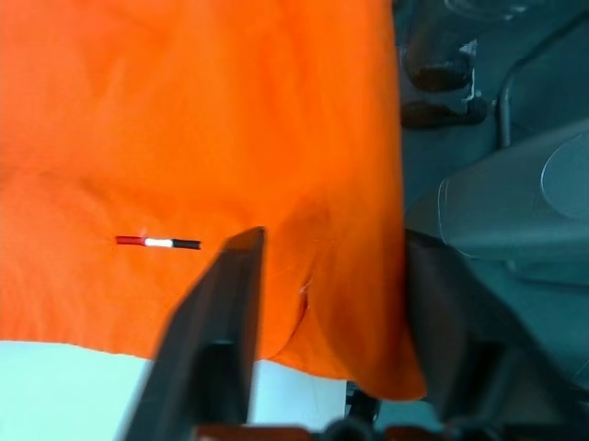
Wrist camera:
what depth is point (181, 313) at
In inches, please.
About 3in.

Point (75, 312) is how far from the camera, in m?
About 0.17m.

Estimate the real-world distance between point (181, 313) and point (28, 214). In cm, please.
About 15cm.

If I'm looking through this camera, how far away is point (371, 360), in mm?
About 82mm.

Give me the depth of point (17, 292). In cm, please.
About 17cm.

